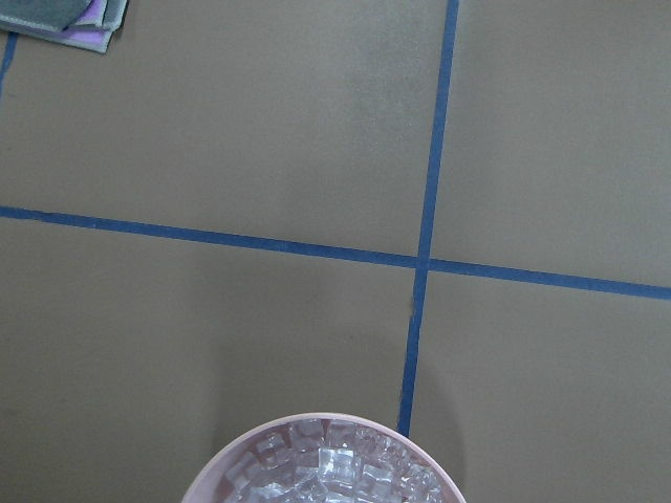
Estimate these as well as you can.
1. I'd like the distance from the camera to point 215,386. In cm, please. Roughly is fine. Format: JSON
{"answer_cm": 41}
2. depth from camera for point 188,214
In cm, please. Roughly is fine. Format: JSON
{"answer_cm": 43}
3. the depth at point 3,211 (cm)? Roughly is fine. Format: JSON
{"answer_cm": 43}
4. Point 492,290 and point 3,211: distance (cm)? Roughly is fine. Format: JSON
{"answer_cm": 44}
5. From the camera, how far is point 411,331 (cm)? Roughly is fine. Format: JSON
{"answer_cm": 40}
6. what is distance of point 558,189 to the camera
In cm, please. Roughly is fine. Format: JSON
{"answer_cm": 41}
